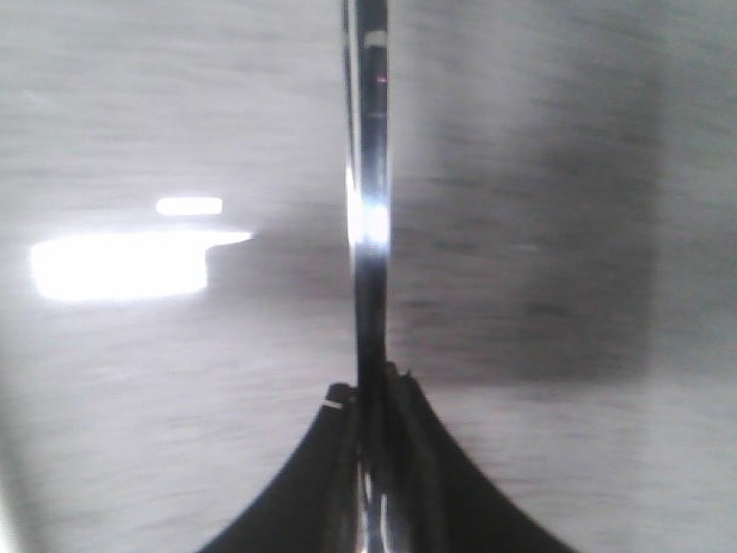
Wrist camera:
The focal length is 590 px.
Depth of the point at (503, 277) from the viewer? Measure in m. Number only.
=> 0.146
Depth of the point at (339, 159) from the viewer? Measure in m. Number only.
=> 0.139
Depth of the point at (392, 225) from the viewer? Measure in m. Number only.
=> 0.143
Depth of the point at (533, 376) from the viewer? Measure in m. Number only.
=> 0.154
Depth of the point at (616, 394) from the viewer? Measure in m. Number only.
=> 0.154
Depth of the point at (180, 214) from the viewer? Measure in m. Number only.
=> 0.145
